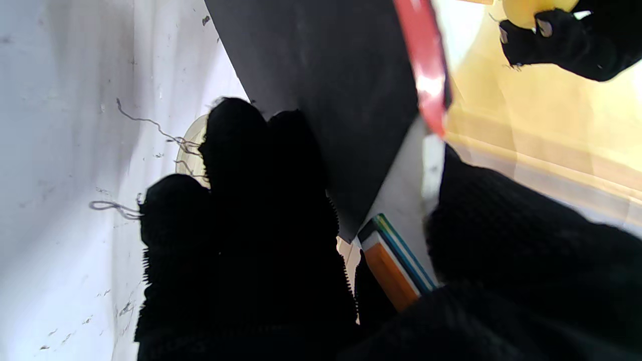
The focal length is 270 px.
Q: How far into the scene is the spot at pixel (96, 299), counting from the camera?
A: About 22 centimetres
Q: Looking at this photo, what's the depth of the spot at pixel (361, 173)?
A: About 8 centimetres
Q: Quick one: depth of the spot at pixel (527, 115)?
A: About 52 centimetres
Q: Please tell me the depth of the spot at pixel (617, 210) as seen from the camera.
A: About 48 centimetres
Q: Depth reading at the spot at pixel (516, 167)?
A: About 51 centimetres
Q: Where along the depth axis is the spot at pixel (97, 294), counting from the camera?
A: About 22 centimetres
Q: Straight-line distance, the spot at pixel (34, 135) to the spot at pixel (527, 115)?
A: About 67 centimetres
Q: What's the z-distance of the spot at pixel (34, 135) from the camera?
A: About 14 centimetres
